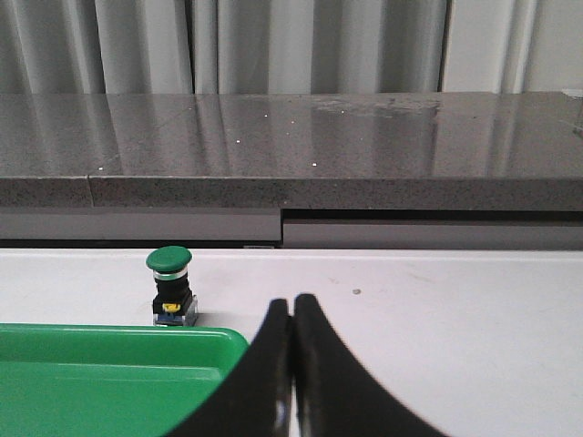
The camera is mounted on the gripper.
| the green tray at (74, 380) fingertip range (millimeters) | 319 |
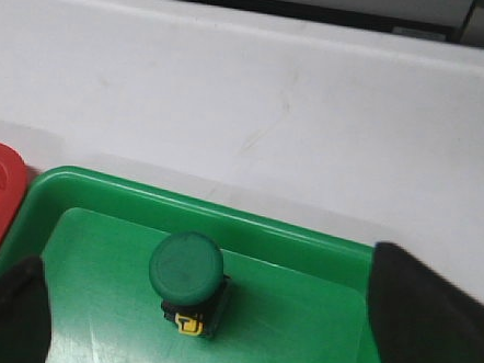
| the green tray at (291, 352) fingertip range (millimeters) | 228 |
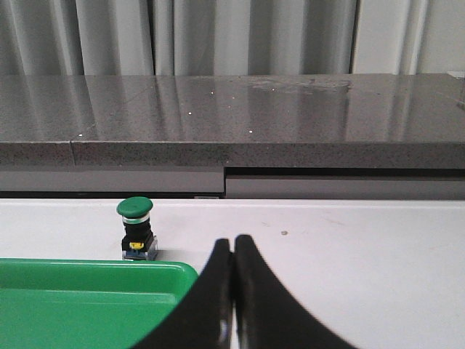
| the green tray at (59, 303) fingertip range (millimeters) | 320 |
